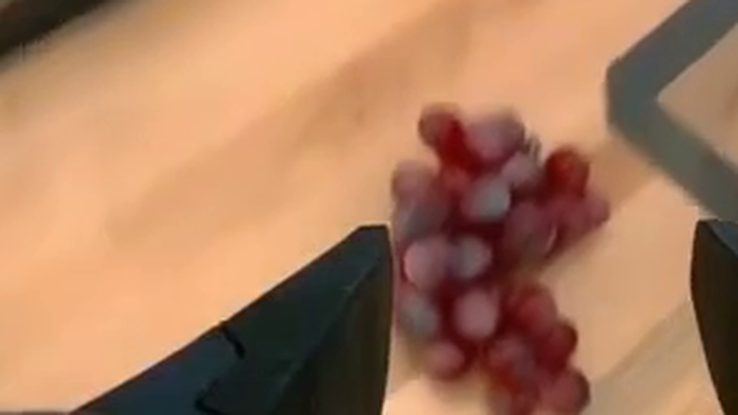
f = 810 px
Question: Find the distance between point (85, 157) and the camera. Give it in mm.
Answer: ~362mm.

Question: Based on this photo, what's the distance between point (98, 205) and point (157, 26)? Give it in mm.
Answer: ~92mm.

Question: Could you figure out which of point (421, 68) and point (411, 227) is farther away?
Answer: Point (421, 68).

Question: I want to know how far point (98, 205) is from the camera. Give it in mm.
Answer: ~353mm.

Question: what is distance between point (426, 85) and point (411, 227)
Give it in mm.
Answer: ~82mm.

Question: how far away is point (426, 85) from the camera in this shot
Give it in mm.
Answer: ~360mm.

